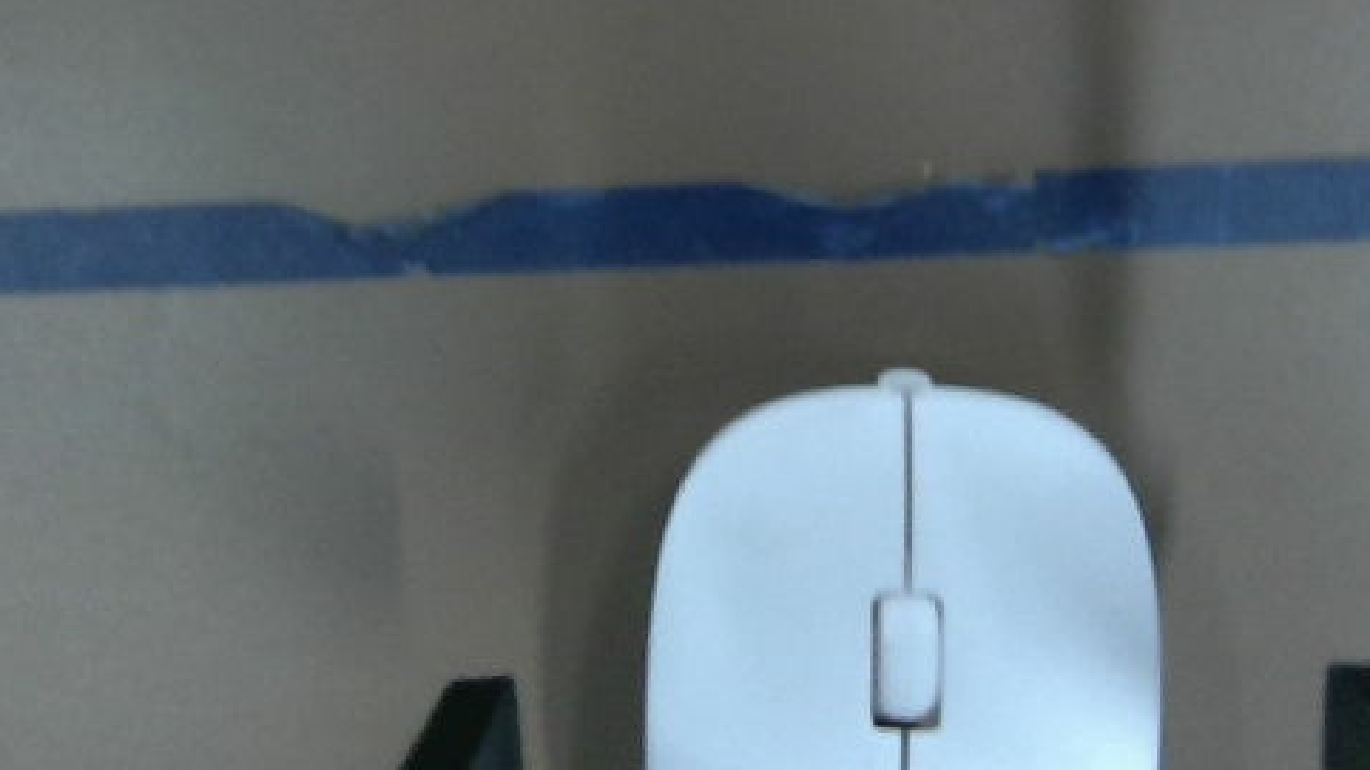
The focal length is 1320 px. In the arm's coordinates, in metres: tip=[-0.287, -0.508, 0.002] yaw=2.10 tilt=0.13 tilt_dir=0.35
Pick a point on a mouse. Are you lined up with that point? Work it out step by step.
Mouse: pixel (908, 686)
Going straight down, the gripper lands at: (913, 700)
Offset right in the picture ≈ -0.001 m
Offset up in the picture ≈ 0.012 m
Picture right, in the arm's axes = (cos(yaw), sin(yaw)) = (cos(2.10), sin(2.10)) = (-0.505, 0.863)
Picture up, in the arm's axes = (-sin(yaw), cos(yaw)) = (-0.863, -0.505)
Move = offset right × picture right + offset up × picture up = -0.001 × (-0.505, 0.863) + 0.012 × (-0.863, -0.505) = (-0.010, -0.007) m
Target = tip + move = (-0.287, -0.508) + (-0.010, -0.007) = (-0.297, -0.515) m
Distance to move = √((-0.010)² + (-0.007)²) = 0.012 m
Lined up (within 0.02 m)? 0.012 < 0.02, so yes
